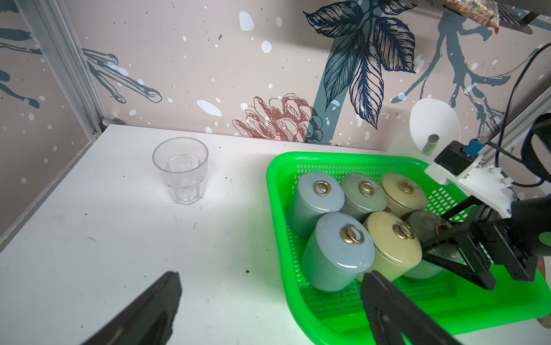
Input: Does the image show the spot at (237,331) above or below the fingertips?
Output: below
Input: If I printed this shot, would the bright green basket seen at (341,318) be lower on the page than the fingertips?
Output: yes
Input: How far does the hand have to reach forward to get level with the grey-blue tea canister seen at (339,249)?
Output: 9.9 cm
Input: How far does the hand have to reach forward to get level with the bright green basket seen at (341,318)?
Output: 9.1 cm
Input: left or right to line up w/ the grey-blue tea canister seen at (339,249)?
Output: right
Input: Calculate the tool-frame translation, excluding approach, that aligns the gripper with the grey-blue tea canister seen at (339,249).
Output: right: 7.9 cm, then down: 9.2 cm
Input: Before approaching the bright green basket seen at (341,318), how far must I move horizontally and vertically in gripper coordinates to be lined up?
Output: right: 9.8 cm, then down: 21.0 cm
